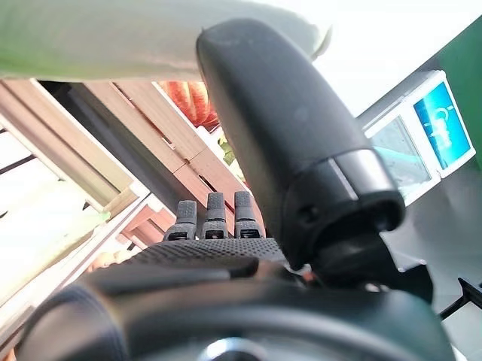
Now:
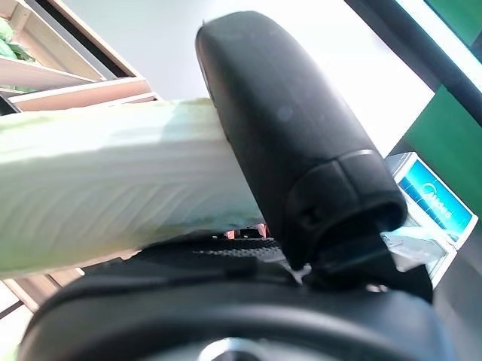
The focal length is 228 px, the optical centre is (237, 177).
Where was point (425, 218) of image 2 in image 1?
[424, 144]
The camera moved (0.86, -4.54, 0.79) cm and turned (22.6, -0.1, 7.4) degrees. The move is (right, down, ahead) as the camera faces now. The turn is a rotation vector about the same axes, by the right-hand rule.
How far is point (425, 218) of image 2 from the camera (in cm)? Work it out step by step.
Match in image 1: (424, 144)
Lens distortion: small
Without the rotation = (424, 144) rotated by (-22.6, 0.1, -7.4) degrees = (425, 211)
Parallax in y = 211 - 218 = -7 px, too small to triangulate
Estimated depth: about 129.3 cm
